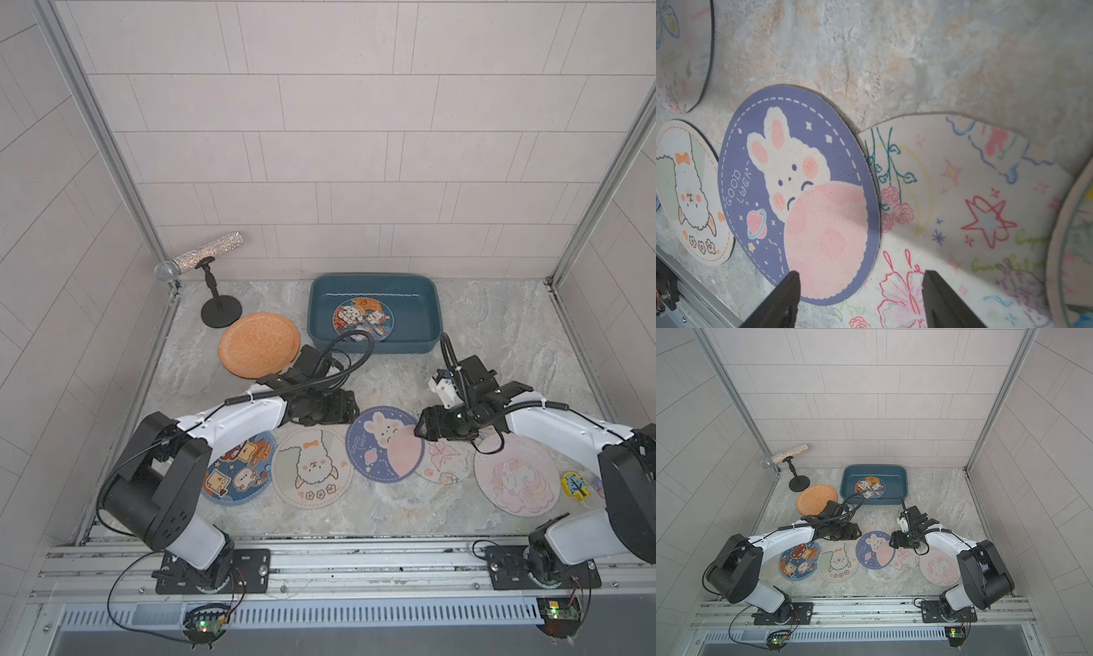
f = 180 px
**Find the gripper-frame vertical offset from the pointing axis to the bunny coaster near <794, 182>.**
up by 12 mm

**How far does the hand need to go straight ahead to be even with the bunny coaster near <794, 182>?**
71 mm

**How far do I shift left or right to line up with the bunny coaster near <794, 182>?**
left by 57 mm

